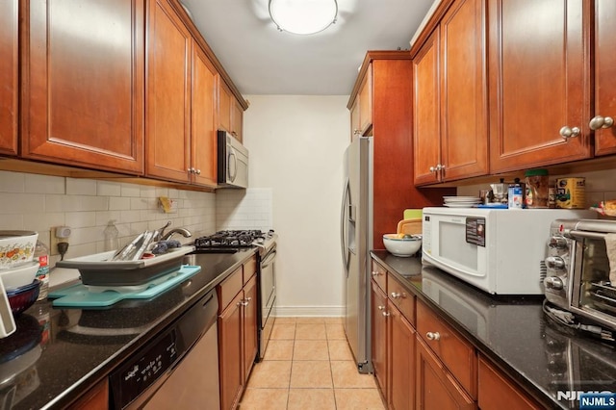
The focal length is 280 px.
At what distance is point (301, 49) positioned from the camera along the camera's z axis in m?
2.26

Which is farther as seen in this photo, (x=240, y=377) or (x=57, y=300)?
(x=240, y=377)

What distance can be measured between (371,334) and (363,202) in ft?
3.21

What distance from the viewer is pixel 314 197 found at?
10.4 ft

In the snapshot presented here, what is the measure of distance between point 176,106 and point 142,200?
66cm

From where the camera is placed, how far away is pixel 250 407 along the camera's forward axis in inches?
69.4

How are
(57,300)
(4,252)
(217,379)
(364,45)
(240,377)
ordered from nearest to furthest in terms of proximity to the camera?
(4,252)
(57,300)
(217,379)
(240,377)
(364,45)

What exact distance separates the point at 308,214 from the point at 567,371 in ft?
8.67

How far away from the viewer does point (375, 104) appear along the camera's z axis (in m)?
2.12

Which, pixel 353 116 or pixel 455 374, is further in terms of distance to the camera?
pixel 353 116

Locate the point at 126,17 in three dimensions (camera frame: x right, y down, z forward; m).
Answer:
(-0.78, -0.80, 1.19)

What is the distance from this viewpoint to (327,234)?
3164mm

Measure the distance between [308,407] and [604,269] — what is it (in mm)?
1703

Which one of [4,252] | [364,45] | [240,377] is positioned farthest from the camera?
[364,45]

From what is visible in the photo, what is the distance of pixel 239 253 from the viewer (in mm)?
1937

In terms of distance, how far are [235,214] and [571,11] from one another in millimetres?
2903

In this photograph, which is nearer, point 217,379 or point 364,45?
point 217,379

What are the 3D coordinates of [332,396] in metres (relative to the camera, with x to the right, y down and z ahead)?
(0.17, 1.29, 1.86)

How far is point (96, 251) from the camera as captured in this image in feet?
4.66

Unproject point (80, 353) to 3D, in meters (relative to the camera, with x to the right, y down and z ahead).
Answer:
(-0.53, 0.34, 0.64)

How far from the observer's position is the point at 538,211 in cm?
103

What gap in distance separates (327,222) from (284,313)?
115 cm

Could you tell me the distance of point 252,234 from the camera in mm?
2674
